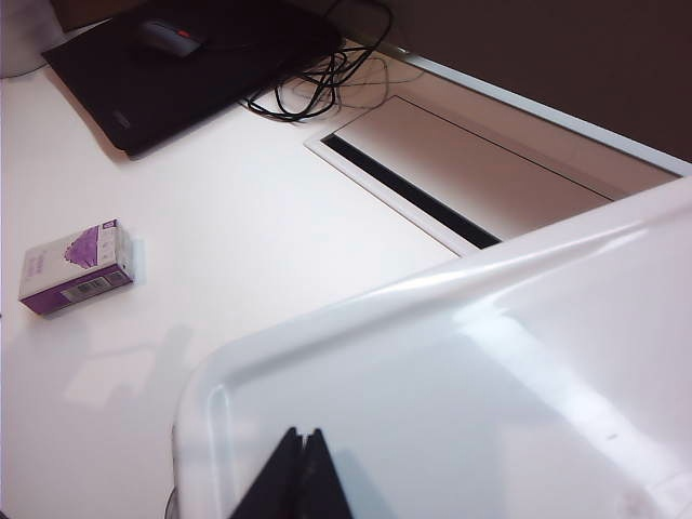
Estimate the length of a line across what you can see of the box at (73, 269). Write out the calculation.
True size ~ 5.2 cm
Edges: (62, 238), (85, 300)
Size in pixels = sqrt((85 - 62)**2 + (300 - 238)**2) = 66 px
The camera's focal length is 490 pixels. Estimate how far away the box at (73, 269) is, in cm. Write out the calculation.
Depth = focal length * true size / size in pixels = 490 * 5.2 / 66 = 38.6 cm
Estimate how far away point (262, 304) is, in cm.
34.1
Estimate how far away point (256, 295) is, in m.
0.35
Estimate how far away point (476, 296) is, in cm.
22.2
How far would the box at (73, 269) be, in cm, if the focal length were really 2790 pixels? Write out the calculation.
Depth = focal length * true size / size in pixels = 2790 * 5.2 / 66 = 219.8 cm
